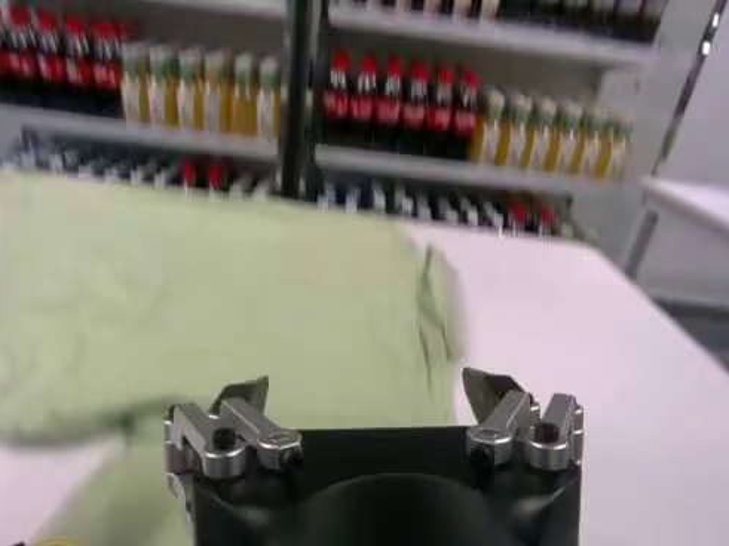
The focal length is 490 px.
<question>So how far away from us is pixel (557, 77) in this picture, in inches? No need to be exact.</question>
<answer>It's roughly 53 inches from the lens.</answer>
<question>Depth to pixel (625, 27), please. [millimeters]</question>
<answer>I'd say 1278 millimeters.</answer>
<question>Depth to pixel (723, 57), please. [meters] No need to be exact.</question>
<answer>Approximately 1.84 meters.</answer>
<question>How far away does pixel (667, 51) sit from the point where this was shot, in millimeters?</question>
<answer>Roughly 1241 millimeters from the viewpoint.</answer>
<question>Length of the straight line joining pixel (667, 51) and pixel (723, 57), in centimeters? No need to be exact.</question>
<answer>Just about 86 centimeters.</answer>
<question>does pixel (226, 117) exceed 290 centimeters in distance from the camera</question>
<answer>Nope</answer>
